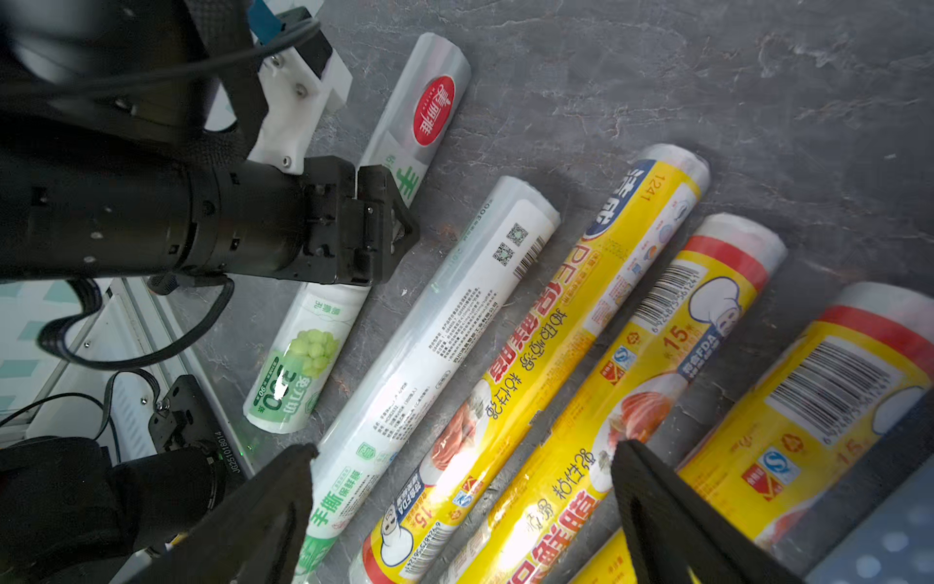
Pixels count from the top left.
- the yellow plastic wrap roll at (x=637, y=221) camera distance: 0.181 m
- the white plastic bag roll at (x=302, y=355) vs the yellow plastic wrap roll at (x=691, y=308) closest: the yellow plastic wrap roll
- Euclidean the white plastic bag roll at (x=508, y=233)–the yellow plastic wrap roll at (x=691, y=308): 0.102 m
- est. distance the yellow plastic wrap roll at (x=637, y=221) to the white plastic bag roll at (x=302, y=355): 0.245 m
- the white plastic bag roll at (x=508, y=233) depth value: 0.197 m
